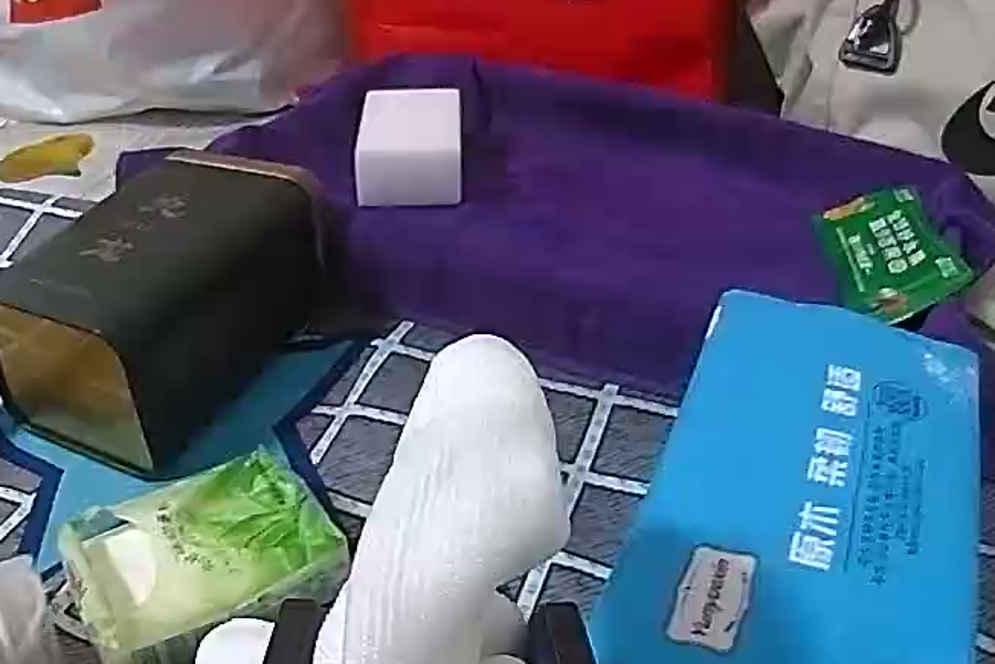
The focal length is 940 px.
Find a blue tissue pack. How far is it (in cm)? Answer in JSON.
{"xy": [786, 602], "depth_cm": 18.7}
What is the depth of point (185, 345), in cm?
30.8
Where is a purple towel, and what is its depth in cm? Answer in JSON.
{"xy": [608, 208], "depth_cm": 44.5}
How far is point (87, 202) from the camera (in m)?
0.450
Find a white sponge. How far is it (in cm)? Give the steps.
Location: (405, 125)
Endpoints: (356, 147), (460, 147)
Size in pixels = 460 - 356 = 104 px
Actual size: about 4.9 cm
Depth = focal length * actual size / size in pixels = 940 * 4.9 / 104 = 44.3 cm
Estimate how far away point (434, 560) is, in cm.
10.4
